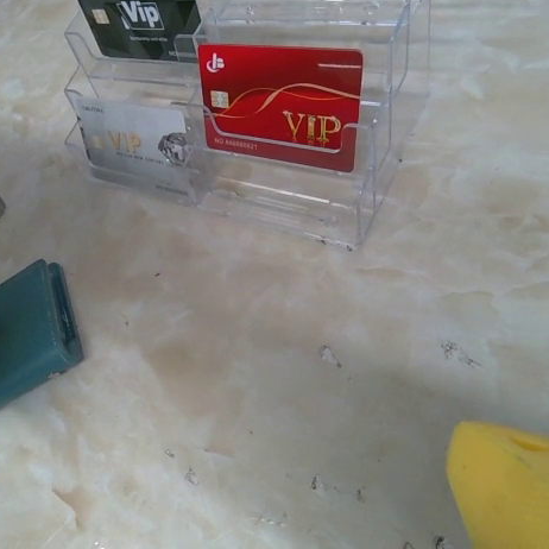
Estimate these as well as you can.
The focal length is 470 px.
To give the red VIP credit card at (270, 96) more sideways clearance from the black card at (138, 17), which way should the red VIP credit card at (270, 96) be slid in the image, right or left? right
Once the photo is flipped top to bottom, which side of the frame holds the black card at (138, 17), left or right? left
